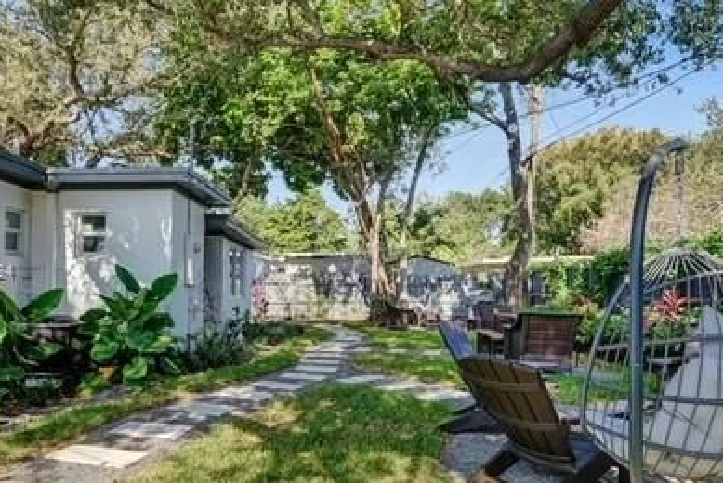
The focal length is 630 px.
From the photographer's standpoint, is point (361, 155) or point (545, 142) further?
point (361, 155)

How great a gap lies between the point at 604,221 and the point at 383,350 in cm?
1450

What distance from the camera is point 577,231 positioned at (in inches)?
1202

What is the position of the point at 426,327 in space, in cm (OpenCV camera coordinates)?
(194, 261, 1893)

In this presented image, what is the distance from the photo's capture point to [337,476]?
419 cm

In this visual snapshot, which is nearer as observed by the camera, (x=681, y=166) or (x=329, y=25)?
(x=681, y=166)

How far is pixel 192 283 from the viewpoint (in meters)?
10.4

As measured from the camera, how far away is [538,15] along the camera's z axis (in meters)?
7.78

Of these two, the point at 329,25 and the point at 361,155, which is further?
the point at 361,155

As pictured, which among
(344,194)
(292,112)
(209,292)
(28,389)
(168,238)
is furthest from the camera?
(344,194)

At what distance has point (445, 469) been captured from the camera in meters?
4.54

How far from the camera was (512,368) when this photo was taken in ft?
11.2

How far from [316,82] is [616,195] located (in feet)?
47.6

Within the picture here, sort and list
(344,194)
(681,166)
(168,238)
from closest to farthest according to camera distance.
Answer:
1. (681,166)
2. (168,238)
3. (344,194)

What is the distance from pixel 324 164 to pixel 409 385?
44.3 feet

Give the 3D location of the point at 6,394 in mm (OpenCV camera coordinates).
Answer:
(-3713, 1606, 6475)

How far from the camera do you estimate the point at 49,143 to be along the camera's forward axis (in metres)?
15.7

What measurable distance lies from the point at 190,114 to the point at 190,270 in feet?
28.1

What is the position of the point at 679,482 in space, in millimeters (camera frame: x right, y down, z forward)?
(1523, 1157, 3004)

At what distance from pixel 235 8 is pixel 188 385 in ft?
14.4

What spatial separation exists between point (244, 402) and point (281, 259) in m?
17.7

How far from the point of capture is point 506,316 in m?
10.7

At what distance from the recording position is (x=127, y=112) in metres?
17.0
